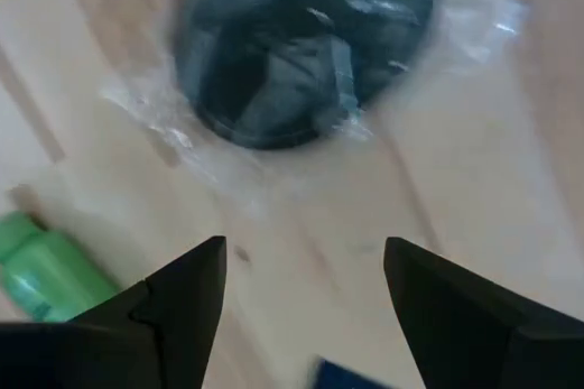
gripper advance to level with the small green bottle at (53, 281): 1.5 in
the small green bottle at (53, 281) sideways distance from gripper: left by 4.2 in
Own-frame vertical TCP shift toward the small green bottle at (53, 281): down
